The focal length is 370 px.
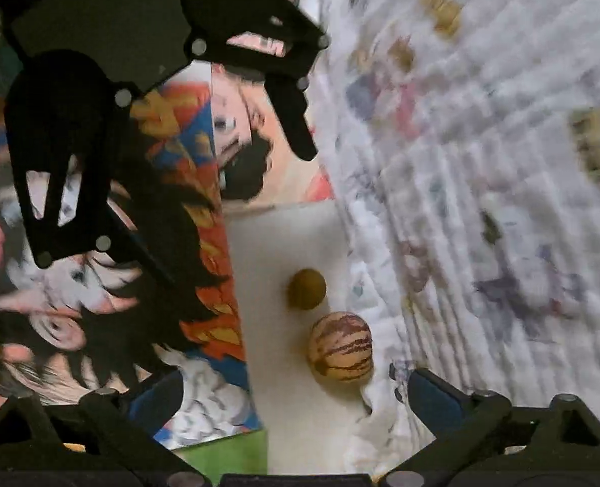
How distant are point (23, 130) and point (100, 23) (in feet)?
0.16

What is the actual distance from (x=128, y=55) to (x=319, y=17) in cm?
23.5

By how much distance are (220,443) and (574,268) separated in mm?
237

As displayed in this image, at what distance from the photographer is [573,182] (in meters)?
0.14

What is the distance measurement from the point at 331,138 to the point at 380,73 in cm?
7.2

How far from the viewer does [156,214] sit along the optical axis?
24.0 cm

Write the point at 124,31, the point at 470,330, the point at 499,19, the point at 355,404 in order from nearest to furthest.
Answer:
the point at 124,31
the point at 499,19
the point at 470,330
the point at 355,404

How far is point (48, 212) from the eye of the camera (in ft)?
0.42

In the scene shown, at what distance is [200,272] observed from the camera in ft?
0.80

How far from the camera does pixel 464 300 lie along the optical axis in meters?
0.20

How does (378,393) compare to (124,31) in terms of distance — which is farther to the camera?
(378,393)

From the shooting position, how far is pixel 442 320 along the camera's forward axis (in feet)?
0.73

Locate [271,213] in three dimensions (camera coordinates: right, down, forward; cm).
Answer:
(-2.2, -2.3, 28.4)

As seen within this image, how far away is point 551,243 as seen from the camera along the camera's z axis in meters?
0.15

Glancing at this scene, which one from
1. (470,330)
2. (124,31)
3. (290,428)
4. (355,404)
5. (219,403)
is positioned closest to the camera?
(124,31)

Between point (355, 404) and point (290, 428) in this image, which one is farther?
point (355, 404)

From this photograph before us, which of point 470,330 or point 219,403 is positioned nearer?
point 470,330

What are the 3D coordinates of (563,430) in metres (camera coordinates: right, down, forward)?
(0.061, 0.041, 0.063)

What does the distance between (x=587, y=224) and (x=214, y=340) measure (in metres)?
0.23

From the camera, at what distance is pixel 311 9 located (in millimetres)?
305

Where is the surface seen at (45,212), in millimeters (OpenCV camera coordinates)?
(-102, -15, 127)

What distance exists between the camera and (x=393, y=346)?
0.27m

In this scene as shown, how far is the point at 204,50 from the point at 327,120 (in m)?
0.17
